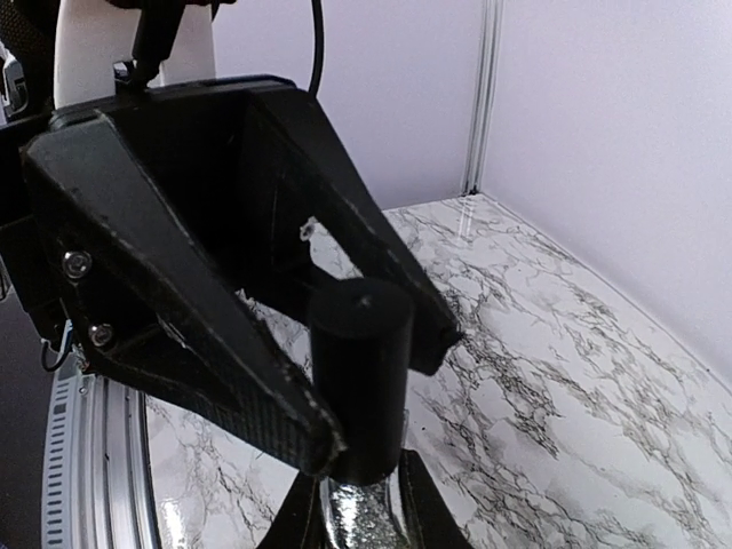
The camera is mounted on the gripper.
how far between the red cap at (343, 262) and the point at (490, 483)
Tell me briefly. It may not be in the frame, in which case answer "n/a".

n/a

Is the black cap out past 4 inches from the camera? (Y/N)
It may not be in the frame, in which case answer "n/a".

N

I need to know which is nearer the camera, the point at (523, 16) or the point at (674, 429). Tell me briefly.

the point at (674, 429)

